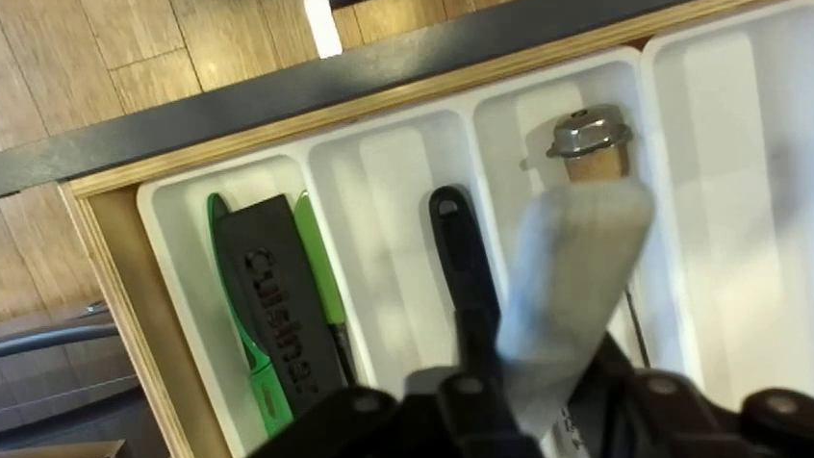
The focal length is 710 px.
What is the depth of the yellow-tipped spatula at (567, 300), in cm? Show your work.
Actual size ≈ 2.1 cm
Edges: (509, 276), (610, 318)
Size in pixels = √((610 - 509)² + (318 - 276)²) = 109 px
Depth = focal length · actual size / size in pixels = 710 · 2.1 / 109 = 13.7 cm
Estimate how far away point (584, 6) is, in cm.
29.6
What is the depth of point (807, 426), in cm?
11.3
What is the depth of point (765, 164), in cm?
42.1
